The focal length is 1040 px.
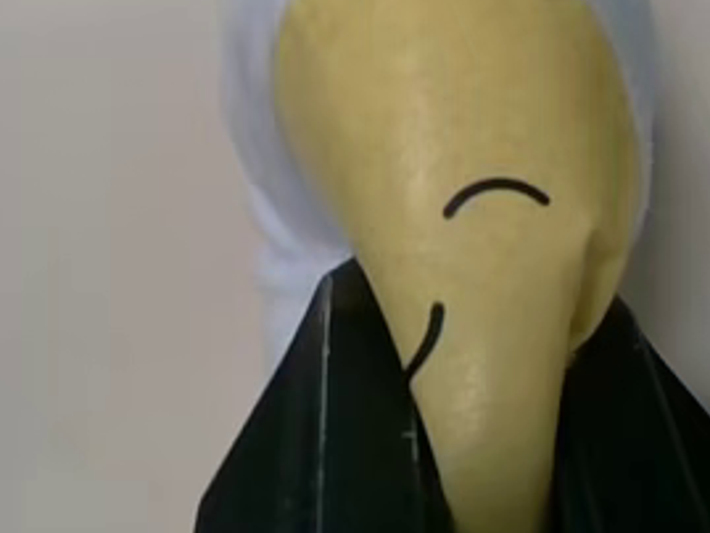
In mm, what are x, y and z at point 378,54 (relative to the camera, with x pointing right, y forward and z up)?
(2, 74, 15)

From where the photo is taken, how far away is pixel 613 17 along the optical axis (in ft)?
0.266

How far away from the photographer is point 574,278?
6.9 cm

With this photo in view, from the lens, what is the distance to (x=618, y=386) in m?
0.071

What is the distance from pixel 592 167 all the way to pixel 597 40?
1.2 cm

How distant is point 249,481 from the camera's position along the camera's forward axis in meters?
0.068

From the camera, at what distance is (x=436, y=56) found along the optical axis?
72mm

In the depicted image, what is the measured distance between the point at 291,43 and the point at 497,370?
31mm

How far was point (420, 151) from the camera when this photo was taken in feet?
0.229

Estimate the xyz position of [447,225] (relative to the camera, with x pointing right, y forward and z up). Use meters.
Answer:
(0.006, 0.068, 0.003)

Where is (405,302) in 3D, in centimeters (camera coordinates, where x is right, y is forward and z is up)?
(0.3, 7.0, -0.2)

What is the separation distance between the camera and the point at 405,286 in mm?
70

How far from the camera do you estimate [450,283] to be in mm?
68

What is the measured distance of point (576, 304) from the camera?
71 millimetres
